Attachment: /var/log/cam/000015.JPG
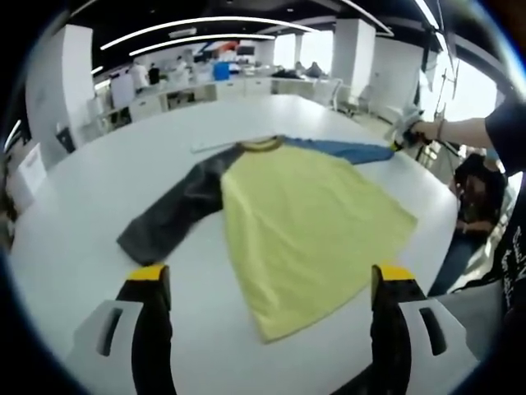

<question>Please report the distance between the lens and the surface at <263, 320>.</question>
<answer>16.5 cm</answer>
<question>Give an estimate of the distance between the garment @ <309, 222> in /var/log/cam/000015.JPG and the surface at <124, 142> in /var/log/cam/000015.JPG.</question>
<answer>75.7 cm</answer>
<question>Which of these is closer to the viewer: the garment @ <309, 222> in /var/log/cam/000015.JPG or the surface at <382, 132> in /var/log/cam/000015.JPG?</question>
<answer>The garment @ <309, 222> in /var/log/cam/000015.JPG</answer>
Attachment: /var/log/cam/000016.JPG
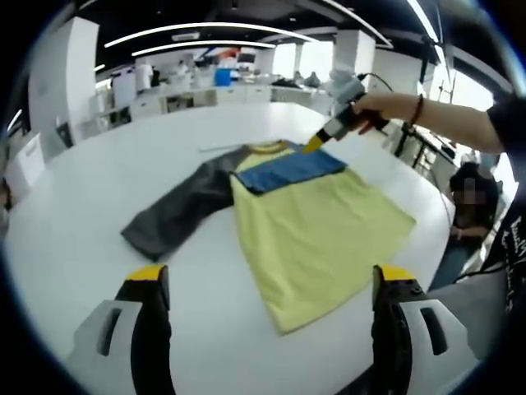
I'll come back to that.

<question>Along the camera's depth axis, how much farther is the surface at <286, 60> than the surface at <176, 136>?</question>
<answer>459.0 cm</answer>
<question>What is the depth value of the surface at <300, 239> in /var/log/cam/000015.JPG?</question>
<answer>25.6 cm</answer>
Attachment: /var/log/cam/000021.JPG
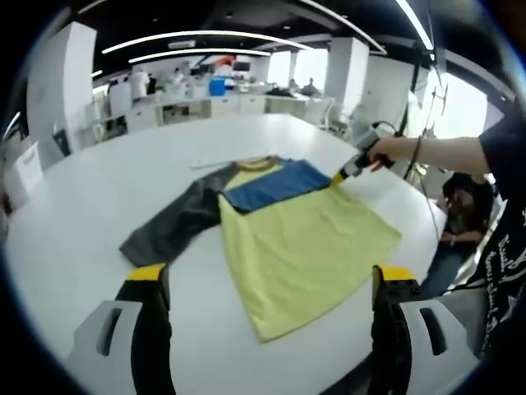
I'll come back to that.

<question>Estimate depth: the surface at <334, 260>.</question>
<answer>27.2 cm</answer>
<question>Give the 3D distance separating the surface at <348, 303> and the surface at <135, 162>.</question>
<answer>70.1 cm</answer>
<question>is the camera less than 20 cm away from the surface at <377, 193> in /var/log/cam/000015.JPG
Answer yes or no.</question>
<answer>No</answer>
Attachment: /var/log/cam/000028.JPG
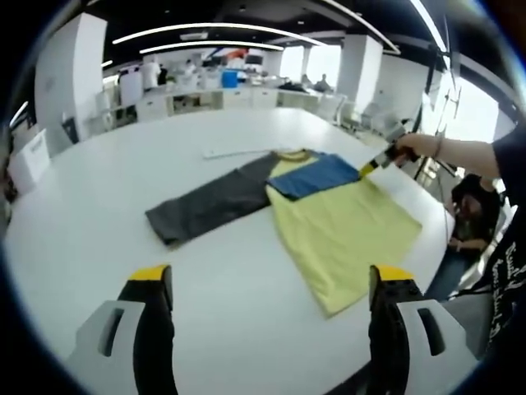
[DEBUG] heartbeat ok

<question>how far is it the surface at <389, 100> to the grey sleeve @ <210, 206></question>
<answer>497.9 cm</answer>
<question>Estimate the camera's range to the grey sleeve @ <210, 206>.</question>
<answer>31.9 cm</answer>
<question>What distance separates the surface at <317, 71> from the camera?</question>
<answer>454.5 cm</answer>
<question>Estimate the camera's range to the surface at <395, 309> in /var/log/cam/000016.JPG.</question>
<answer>5.1 cm</answer>
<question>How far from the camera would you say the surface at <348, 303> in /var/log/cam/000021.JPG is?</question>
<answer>20.6 cm</answer>
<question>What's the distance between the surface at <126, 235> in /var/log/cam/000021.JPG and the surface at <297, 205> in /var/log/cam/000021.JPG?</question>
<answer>36.9 cm</answer>
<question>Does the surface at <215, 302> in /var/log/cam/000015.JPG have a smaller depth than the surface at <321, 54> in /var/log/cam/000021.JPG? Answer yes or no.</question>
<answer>Yes</answer>
